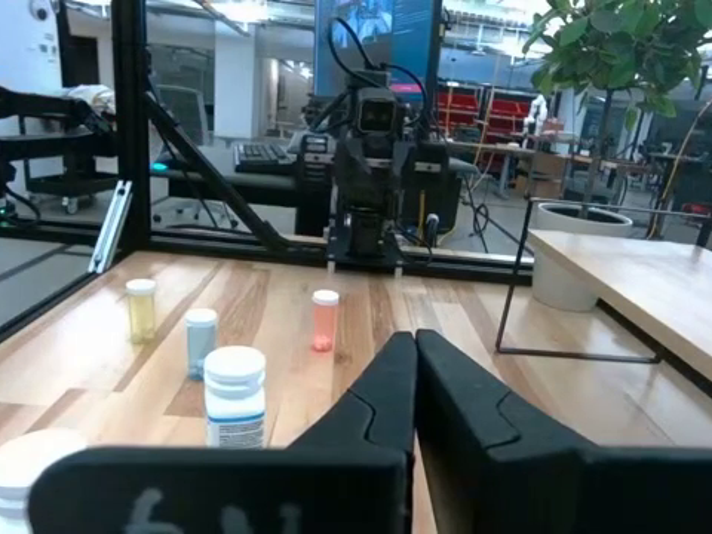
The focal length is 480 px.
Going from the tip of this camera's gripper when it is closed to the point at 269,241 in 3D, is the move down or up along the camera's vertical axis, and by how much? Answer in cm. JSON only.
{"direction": "up", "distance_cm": 6.4}

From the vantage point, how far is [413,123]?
0.65 m

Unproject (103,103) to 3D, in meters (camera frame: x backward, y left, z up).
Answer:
(-1.026, 0.539, 0.350)

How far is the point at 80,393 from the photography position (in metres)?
0.43

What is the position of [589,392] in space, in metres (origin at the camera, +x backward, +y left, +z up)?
(-0.514, -0.257, -0.138)

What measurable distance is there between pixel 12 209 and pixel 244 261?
0.44 metres

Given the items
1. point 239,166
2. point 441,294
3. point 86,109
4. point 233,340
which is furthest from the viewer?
point 239,166

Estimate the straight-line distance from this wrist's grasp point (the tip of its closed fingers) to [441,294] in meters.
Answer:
0.66

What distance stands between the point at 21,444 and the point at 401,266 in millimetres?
636

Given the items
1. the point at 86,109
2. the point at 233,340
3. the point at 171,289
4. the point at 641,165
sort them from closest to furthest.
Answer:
the point at 233,340, the point at 171,289, the point at 86,109, the point at 641,165

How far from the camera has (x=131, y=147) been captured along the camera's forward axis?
75.6cm

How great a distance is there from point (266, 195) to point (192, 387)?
3.193 ft

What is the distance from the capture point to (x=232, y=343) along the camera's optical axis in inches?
21.61

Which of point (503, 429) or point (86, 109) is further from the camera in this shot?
point (86, 109)

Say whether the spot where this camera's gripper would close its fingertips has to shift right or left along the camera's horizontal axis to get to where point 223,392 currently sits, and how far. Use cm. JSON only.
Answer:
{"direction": "left", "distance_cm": 10.0}

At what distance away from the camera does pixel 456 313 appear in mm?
687

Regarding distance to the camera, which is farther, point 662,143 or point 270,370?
point 662,143

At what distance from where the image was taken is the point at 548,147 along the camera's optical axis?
4174mm

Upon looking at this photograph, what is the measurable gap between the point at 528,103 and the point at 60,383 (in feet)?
14.85

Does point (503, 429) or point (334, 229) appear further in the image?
point (334, 229)

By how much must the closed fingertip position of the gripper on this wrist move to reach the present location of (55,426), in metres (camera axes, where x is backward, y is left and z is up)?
(-0.280, 0.257, -0.110)

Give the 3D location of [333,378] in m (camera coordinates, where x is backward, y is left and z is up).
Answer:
(-0.495, 0.024, -0.116)

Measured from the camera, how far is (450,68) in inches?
169.62

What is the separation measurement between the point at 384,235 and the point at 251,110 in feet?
12.60

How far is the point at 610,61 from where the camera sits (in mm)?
572

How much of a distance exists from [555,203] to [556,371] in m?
0.35

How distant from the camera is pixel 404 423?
0.211 feet
